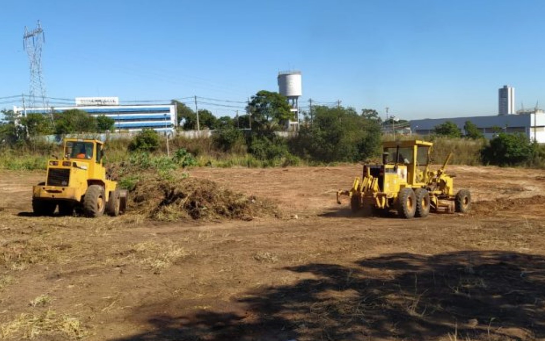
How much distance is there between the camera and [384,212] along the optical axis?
1468 centimetres

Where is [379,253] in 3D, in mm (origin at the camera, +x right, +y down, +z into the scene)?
(1847, 1430, 8488)

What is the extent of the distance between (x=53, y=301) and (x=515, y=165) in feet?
127

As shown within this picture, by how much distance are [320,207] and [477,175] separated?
54.9 ft

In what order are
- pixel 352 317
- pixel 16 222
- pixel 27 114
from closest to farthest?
pixel 352 317
pixel 16 222
pixel 27 114

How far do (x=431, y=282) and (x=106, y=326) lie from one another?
13.3 ft

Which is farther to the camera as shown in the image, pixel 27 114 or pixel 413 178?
pixel 27 114

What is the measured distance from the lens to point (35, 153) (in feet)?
135

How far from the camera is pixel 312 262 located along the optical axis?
25.8ft

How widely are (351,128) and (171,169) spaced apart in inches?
885

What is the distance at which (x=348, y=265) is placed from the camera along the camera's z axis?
24.8 feet

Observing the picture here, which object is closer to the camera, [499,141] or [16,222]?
[16,222]

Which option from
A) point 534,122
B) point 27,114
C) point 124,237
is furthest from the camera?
point 534,122

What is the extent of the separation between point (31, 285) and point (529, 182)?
24.9 meters

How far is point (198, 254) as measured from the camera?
341 inches

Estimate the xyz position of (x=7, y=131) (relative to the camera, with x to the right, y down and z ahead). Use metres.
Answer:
(-23.09, -3.40, 42.19)

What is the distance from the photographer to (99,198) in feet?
45.3

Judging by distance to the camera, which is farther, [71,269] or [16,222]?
[16,222]

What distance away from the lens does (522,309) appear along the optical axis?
536 centimetres

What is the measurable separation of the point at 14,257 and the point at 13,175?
1031 inches

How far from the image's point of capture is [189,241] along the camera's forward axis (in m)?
10.0

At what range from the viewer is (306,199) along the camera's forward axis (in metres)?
19.7

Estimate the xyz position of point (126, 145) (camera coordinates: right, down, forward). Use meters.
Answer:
(-13.40, -2.27, 44.50)
